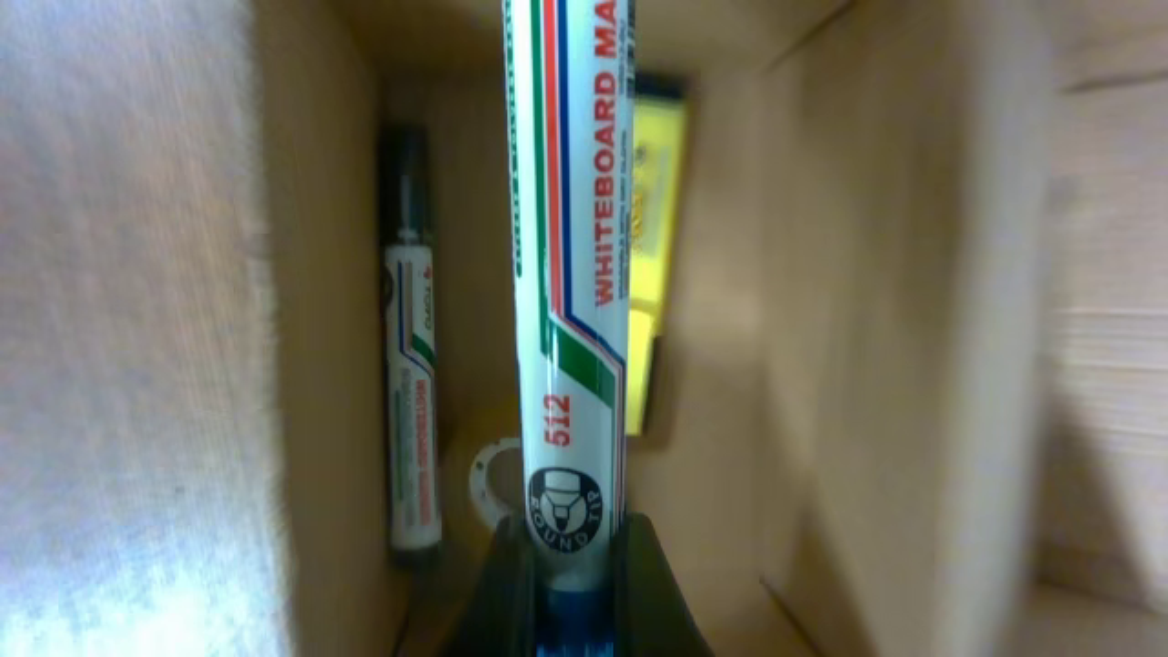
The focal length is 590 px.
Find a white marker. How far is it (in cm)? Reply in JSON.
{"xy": [566, 35], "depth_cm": 6.5}
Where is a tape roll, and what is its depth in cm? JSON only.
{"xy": [480, 464], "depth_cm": 19.9}
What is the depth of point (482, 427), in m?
0.203
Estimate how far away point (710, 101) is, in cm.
20.6
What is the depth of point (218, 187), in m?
0.196
